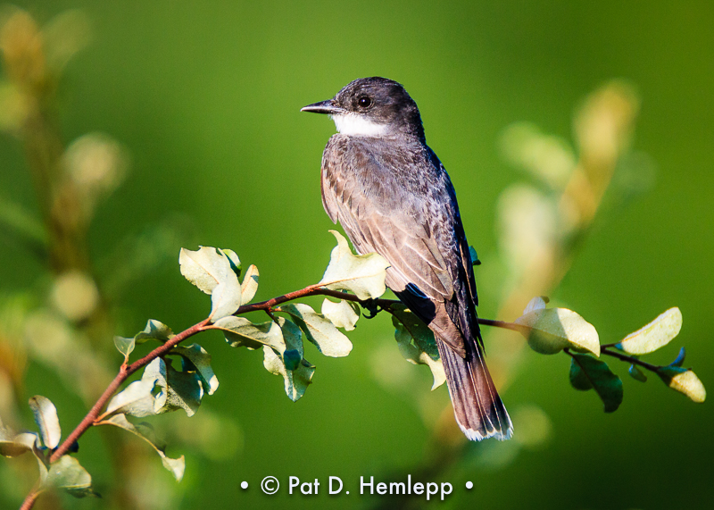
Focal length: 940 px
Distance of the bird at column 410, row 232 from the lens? 43.4 centimetres
